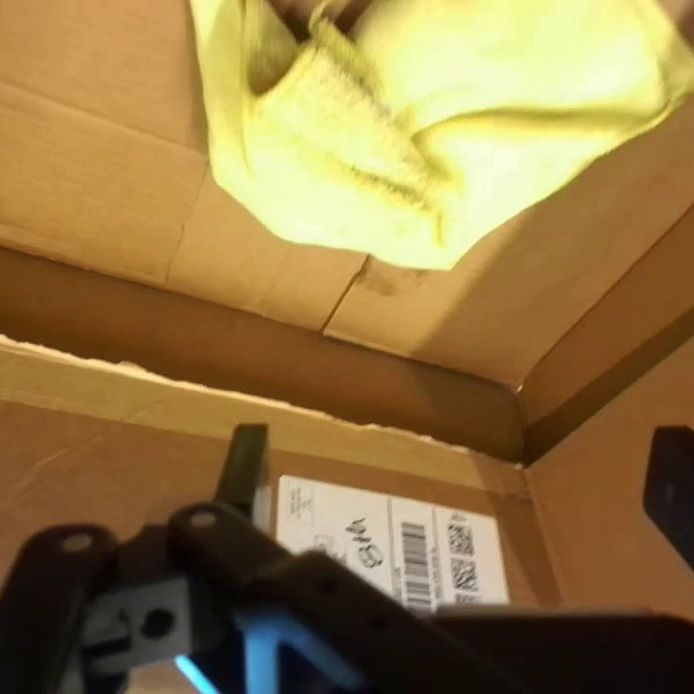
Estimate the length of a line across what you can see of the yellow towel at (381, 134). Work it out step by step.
Actual size ≈ 20.2 cm
Endpoints: (208, 134), (636, 134)
Size in pixels = 636 − 208 = 428 px
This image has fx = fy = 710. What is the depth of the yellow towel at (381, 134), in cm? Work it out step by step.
Depth = focal length × actual size / size in pixels = 710 × 20.2 / 428 = 33.5 cm
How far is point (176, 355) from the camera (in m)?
0.443
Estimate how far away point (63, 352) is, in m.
0.411
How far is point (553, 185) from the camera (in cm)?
34.9
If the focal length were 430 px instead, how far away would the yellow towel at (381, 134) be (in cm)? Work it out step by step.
Depth = focal length × actual size / size in pixels = 430 × 20.2 / 428 = 20.3 cm
